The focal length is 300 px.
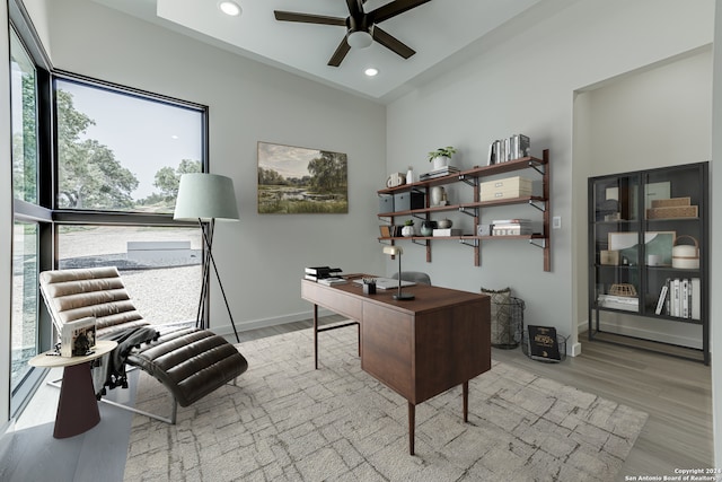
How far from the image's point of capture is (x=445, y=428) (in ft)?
5.72

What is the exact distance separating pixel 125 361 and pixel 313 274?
1.36 meters

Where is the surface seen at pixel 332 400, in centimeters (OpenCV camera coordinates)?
(-20, 111, 206)

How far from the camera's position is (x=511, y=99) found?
3215 millimetres

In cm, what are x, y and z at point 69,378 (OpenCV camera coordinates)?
(-169, 80, 172)

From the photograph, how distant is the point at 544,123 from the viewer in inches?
116

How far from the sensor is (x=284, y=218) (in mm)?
3971

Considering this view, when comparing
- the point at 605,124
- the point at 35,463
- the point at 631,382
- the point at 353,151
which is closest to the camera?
the point at 35,463

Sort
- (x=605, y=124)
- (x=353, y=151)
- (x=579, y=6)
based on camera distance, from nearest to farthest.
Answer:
1. (x=579, y=6)
2. (x=605, y=124)
3. (x=353, y=151)

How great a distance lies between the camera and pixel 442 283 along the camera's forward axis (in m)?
4.04

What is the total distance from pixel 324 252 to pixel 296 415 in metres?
2.61

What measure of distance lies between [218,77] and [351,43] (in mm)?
1984

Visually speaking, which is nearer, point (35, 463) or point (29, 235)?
point (35, 463)

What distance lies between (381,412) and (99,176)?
10.9ft

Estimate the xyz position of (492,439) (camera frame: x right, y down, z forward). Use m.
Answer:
(0.72, 1.09, 1.63)

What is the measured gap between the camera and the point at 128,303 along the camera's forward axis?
2561 millimetres

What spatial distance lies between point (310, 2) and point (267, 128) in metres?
1.78

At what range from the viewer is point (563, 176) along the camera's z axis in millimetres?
2812

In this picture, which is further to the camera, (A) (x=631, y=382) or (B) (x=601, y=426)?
(A) (x=631, y=382)

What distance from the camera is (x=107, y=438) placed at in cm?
169

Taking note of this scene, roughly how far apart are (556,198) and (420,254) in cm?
194

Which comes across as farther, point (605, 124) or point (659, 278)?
point (605, 124)

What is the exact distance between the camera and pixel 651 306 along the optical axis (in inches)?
112
